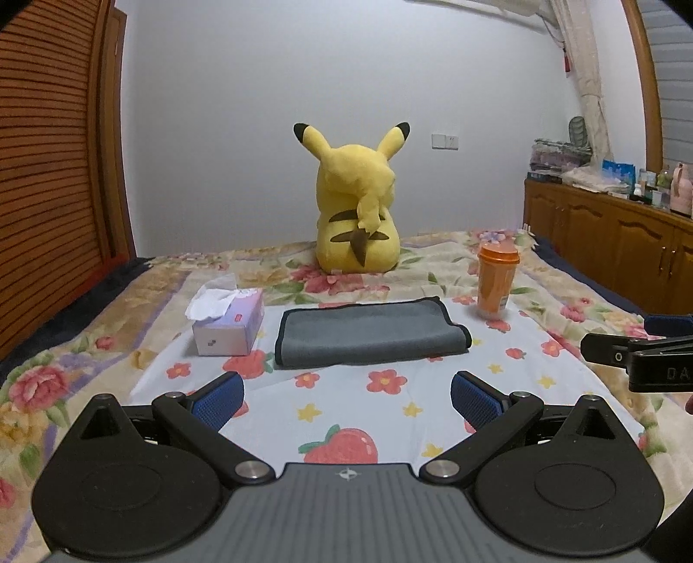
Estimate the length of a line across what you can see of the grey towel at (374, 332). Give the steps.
Physical size ≈ 30.1 cm
Edge pixels: (275, 341), (464, 325)
Size in the image = √((464 − 275)² + (341 − 325)²) = 190 px
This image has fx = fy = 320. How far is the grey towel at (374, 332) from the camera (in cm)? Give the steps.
Depth = focal length × physical size / size in the image = 320 × 30.1 / 190 = 50.7 cm
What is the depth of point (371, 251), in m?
0.838
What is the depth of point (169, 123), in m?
1.477
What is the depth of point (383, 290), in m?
0.769
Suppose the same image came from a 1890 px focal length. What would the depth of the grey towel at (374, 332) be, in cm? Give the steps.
Depth = focal length × physical size / size in the image = 1890 × 30.1 / 190 = 299.4 cm
